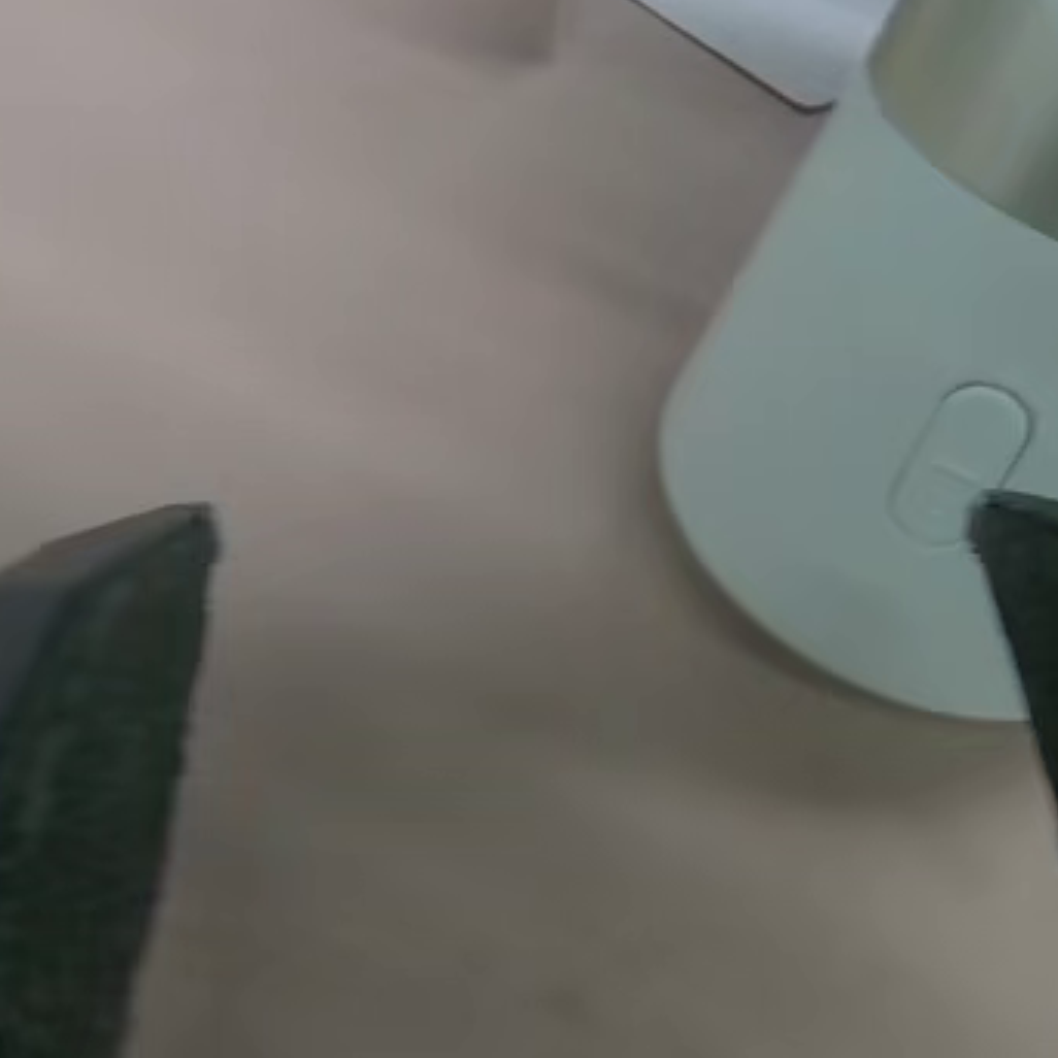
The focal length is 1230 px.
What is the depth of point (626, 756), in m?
0.167
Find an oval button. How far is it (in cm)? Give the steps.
Pixel: (972, 456)
Endpoints: (913, 536), (1004, 389)
Apparent size = sqrt((1004 - 913)**2 + (536 - 389)**2) = 173 px
True size ~ 2.3 cm
Depth = focal length * true size / apparent size = 1230 * 2.3 / 173 = 16.4 cm
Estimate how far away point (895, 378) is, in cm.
15.7
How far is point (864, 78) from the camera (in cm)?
16.1
